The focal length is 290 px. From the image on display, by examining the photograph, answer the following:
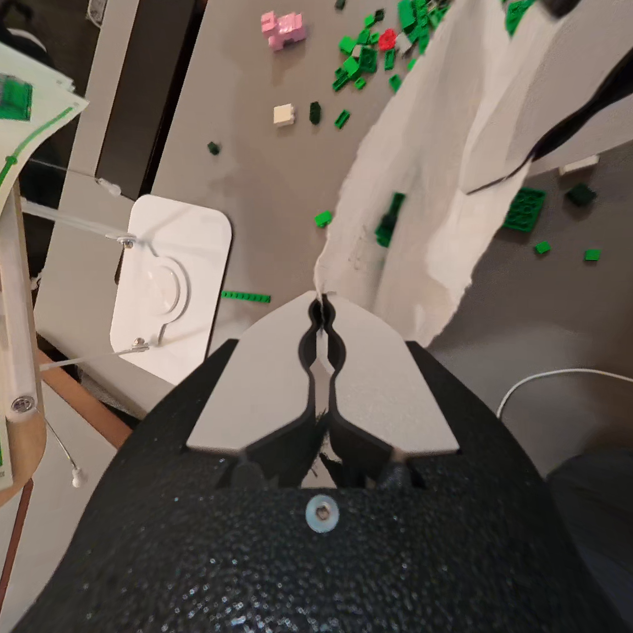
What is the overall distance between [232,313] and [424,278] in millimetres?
258

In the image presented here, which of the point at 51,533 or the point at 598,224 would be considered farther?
the point at 51,533

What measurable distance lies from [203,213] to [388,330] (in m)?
0.321

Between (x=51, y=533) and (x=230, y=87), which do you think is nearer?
(x=230, y=87)

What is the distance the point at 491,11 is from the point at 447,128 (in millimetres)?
36

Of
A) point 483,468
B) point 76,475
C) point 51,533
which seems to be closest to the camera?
point 483,468

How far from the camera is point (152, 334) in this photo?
38.0 cm

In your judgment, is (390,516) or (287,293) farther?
(287,293)

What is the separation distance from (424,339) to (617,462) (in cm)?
19.2

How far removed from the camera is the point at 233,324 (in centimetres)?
34.2

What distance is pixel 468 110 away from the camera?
113 mm

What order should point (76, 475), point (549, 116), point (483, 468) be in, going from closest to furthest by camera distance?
point (483, 468) → point (549, 116) → point (76, 475)

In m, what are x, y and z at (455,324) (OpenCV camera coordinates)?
(0.124, 0.007, 0.255)

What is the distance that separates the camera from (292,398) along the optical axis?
0.076m

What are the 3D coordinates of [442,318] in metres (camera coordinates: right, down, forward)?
(0.058, 0.001, 0.132)

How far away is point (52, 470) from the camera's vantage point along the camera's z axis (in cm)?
40.7

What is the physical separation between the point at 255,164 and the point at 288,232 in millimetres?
88

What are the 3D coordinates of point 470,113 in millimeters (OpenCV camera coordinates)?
(61, -81, 113)

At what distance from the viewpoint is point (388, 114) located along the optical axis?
0.127 meters

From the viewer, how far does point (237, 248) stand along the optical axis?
1.099 ft

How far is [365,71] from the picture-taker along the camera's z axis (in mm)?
272

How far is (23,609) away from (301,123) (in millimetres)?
808

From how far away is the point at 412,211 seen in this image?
134mm
